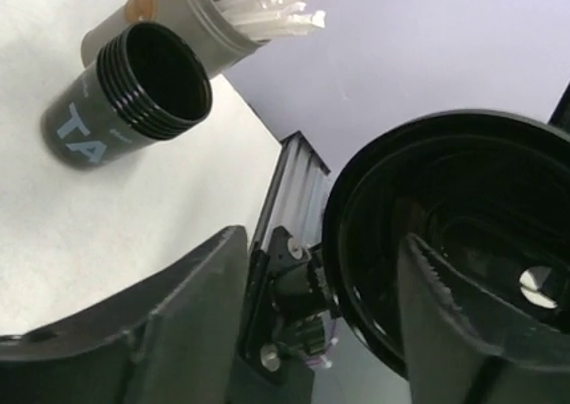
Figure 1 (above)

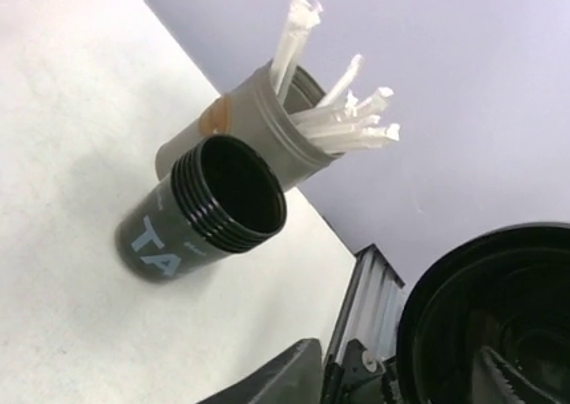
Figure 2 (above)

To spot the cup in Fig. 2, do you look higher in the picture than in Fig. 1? No
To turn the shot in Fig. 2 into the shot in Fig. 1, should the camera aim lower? Yes
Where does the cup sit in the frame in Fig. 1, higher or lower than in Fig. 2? Higher
